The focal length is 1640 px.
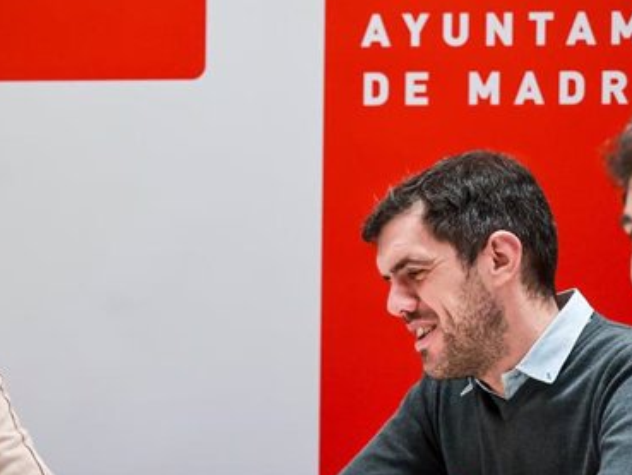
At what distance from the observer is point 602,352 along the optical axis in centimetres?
296

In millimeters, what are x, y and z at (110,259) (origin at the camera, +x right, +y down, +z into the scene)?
(-495, 54, 3949)

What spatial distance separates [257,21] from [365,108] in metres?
0.34

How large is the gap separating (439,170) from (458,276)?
218mm

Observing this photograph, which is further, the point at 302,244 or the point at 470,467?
the point at 302,244

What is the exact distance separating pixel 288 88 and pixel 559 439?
4.27 feet

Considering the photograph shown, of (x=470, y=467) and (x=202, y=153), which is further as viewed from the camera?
(x=202, y=153)

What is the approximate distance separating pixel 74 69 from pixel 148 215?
1.31 ft

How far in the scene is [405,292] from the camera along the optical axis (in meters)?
3.10

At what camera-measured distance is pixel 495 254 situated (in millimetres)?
3062

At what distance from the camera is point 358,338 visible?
12.8 ft

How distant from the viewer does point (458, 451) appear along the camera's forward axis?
3141mm

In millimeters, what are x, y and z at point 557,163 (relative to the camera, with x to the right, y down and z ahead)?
(564, -172, 3841)

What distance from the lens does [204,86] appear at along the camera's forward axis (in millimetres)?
3934

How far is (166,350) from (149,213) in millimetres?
332

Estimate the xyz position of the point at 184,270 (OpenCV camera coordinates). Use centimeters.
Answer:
(-32, 8, 393)

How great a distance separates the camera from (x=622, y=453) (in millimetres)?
2754

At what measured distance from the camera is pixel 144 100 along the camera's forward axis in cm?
395

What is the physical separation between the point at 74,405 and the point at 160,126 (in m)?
0.71

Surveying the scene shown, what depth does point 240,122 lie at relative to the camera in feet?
12.9
